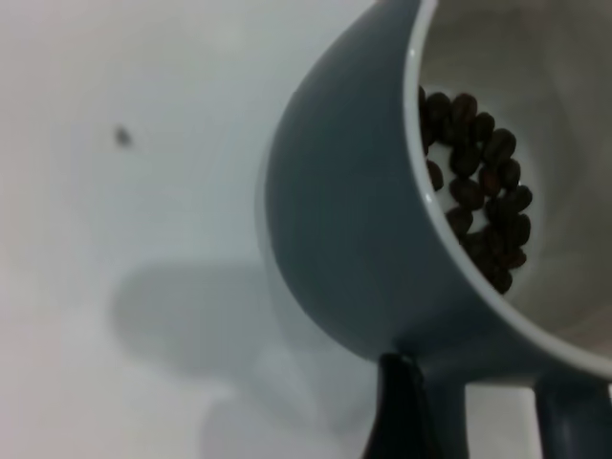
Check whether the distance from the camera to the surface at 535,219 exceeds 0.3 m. no
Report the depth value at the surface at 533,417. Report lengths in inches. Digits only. 7.0
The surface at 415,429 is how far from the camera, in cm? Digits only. 9.4
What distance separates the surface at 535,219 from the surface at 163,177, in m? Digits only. 0.114
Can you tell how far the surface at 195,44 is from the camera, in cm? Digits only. 16.1
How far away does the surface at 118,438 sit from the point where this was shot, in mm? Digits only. 147
